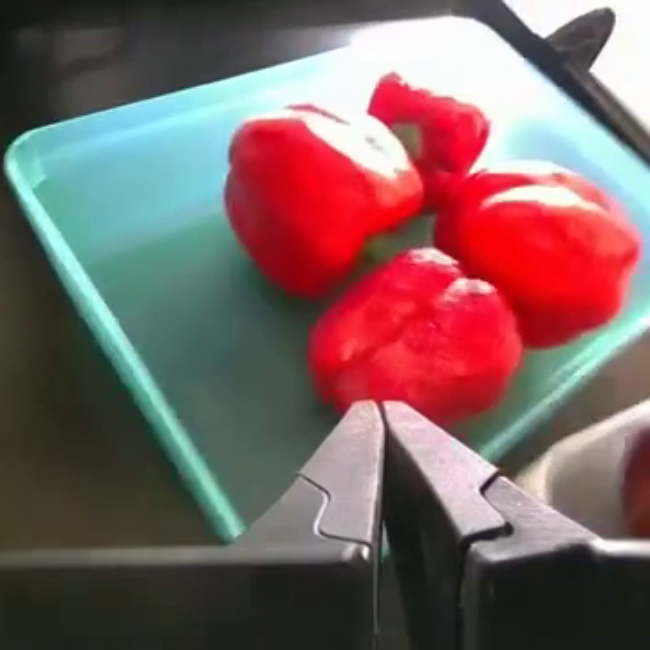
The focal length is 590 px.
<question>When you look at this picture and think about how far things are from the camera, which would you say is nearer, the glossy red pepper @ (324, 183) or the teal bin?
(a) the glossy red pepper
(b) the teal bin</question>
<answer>(a)</answer>
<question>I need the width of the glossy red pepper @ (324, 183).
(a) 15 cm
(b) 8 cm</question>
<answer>(b)</answer>
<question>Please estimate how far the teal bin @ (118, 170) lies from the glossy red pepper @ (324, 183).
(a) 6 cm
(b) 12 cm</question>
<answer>(b)</answer>
